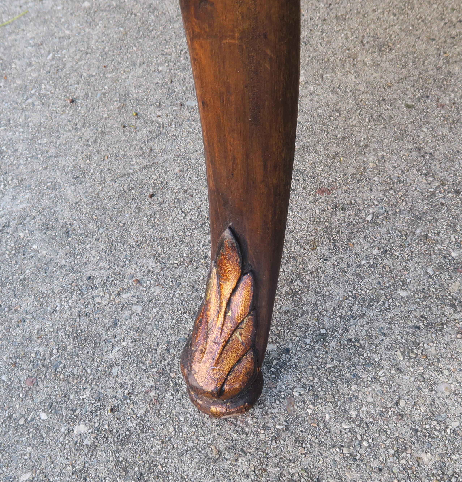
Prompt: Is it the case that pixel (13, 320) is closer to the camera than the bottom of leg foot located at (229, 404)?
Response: No.

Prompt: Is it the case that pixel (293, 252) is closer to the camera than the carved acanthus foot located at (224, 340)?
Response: No.

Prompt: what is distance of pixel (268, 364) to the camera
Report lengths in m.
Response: ~0.485 meters.

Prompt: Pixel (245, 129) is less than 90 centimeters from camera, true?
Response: Yes.

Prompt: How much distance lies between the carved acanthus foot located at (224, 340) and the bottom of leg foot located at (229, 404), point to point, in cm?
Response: ~4.1 centimeters.

